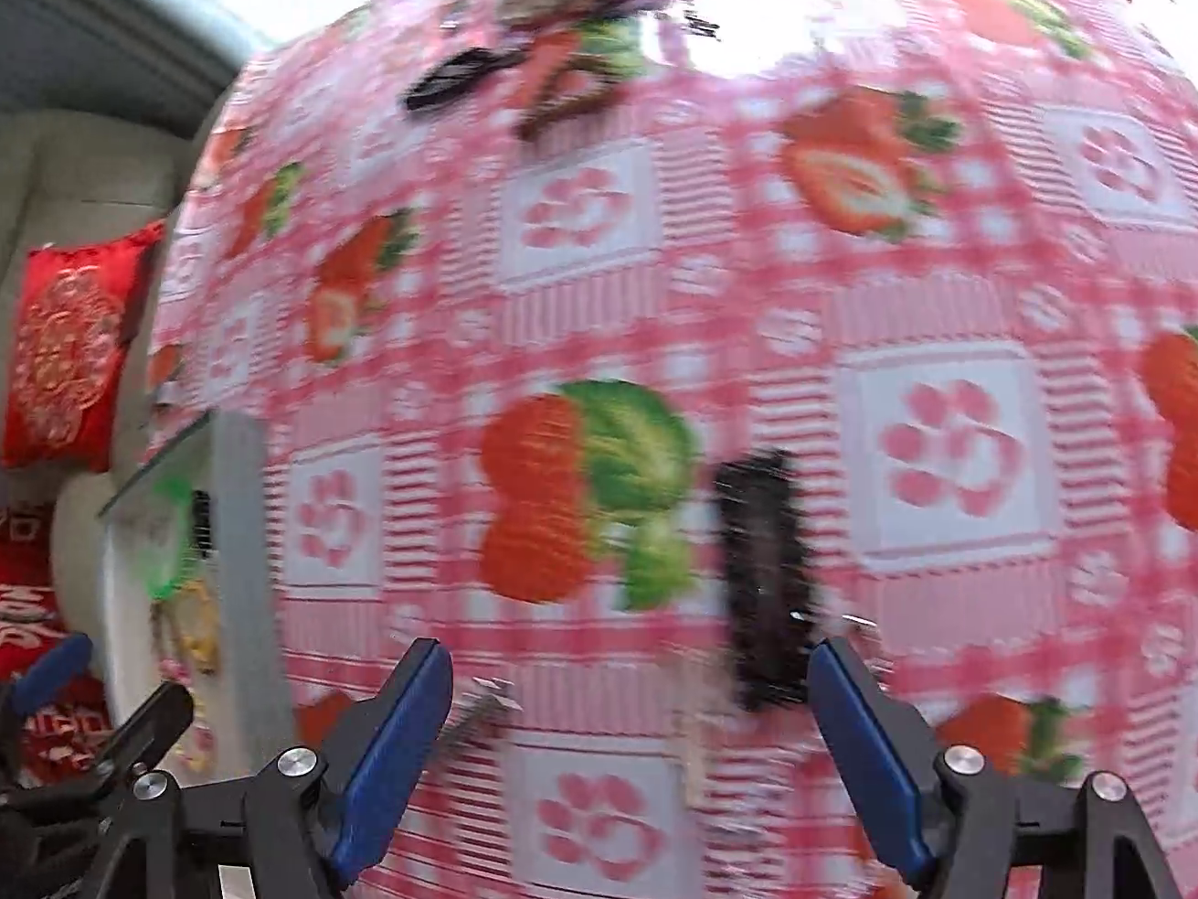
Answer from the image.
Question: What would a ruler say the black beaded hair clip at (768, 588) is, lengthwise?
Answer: 79 mm

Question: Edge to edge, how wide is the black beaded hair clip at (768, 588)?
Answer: 25 mm

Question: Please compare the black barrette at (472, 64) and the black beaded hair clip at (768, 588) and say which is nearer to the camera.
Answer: the black beaded hair clip

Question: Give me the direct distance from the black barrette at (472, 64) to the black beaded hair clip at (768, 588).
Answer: 332 mm

